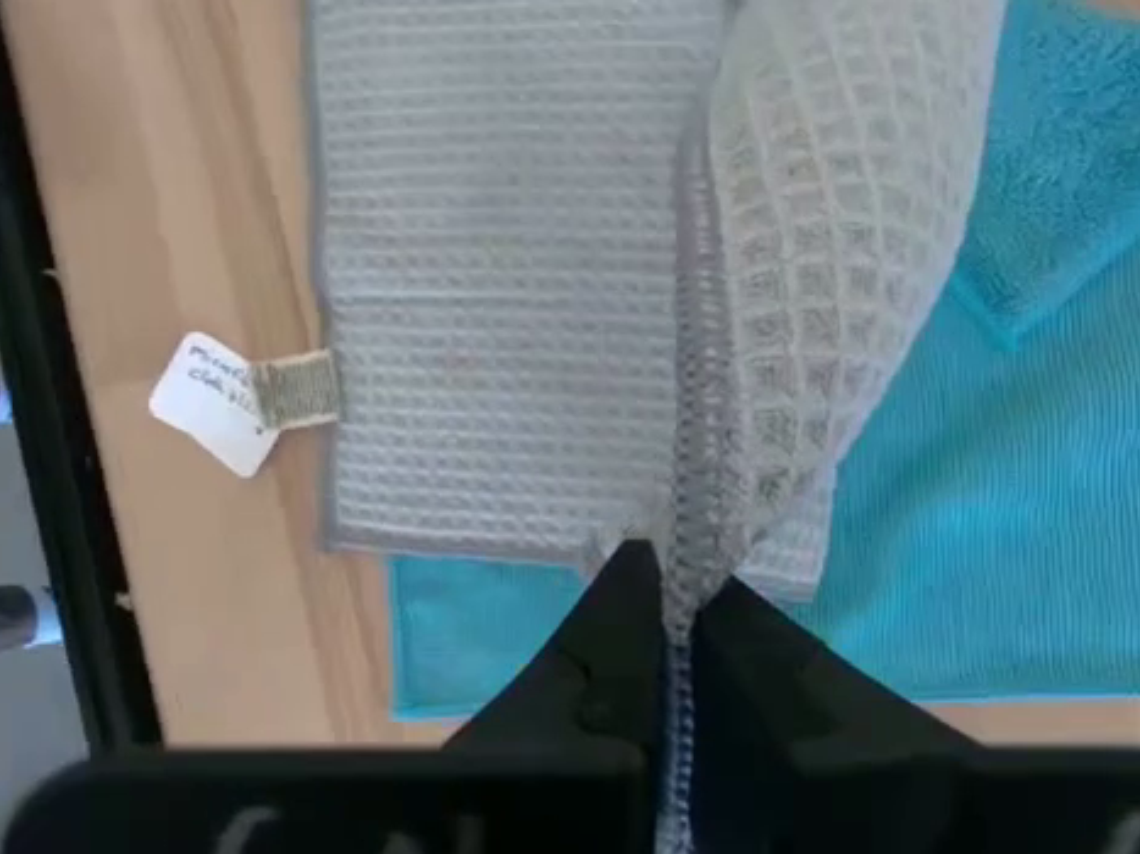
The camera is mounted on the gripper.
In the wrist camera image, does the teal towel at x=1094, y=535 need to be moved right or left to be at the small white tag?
left
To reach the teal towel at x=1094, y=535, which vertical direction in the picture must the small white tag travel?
down
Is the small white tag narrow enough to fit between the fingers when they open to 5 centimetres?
yes
